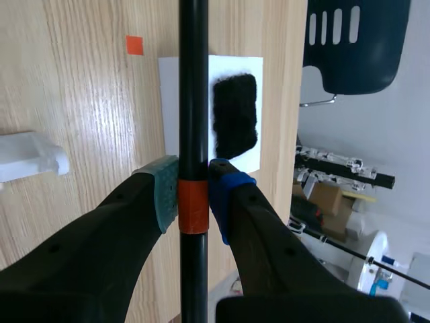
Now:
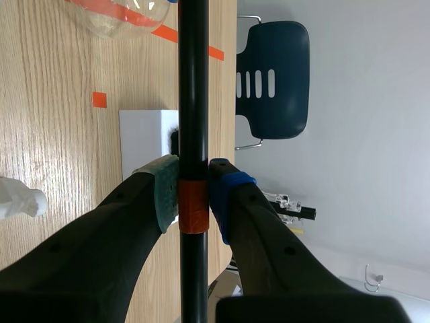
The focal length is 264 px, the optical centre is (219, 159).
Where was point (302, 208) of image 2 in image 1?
[378, 174]
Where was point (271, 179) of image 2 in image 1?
[344, 140]
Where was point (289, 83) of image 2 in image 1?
[378, 23]
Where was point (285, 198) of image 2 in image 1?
[359, 162]
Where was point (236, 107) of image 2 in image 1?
[308, 56]
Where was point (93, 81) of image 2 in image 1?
[126, 23]
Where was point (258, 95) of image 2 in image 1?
[335, 41]
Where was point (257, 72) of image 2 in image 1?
[337, 11]
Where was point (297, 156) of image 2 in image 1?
[378, 115]
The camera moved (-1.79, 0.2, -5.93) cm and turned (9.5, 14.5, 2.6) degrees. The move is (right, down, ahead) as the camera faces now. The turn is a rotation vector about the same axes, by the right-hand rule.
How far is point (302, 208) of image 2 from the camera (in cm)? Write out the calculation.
Match in image 1: (378, 174)
Lens distortion: small
With the camera's turn undone = (378, 174) rotated by (-9.5, -14.5, -2.6) degrees = (301, 210)
Shift in y = 210 - 208 = 2 px, too small to triangulate
Depth: about 182.7 cm
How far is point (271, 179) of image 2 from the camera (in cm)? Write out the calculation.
Match in image 1: (344, 140)
Lens distortion: small
With the camera's turn undone = (344, 140) rotated by (-9.5, -14.5, -2.6) degrees = (270, 180)
Shift in x = 270 - 271 = -1 px, too small to triangulate
Depth: about 203.6 cm
